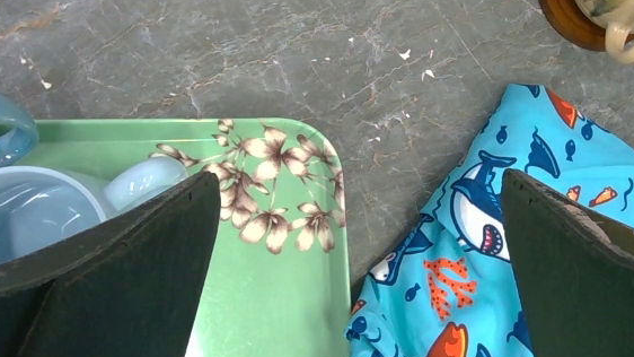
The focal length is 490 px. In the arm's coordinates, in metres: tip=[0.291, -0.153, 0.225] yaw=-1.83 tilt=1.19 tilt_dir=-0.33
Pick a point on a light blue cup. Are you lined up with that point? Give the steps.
Light blue cup: pixel (16, 209)
Spot straight below the gripper: (307, 235)
Offset right in the image ≈ -0.184 m
Offset up in the image ≈ 0.013 m
Image right, in the arm's axes = (cos(yaw), sin(yaw)) = (cos(-1.83), sin(-1.83)) = (-0.256, -0.967)
Image up, in the arm's axes = (-sin(yaw), cos(yaw)) = (0.967, -0.256)
Move = offset right · image right + offset up · image up = -0.184 · (-0.256, -0.967) + 0.013 · (0.967, -0.256) = (0.060, 0.175) m
New position = tip + move = (0.291, -0.153) + (0.060, 0.175) = (0.351, 0.022) m
Distance to move = √(0.060² + 0.175²) = 0.185 m
Lined up (within 0.02 m)? 0.185 ≥ 0.02, so no
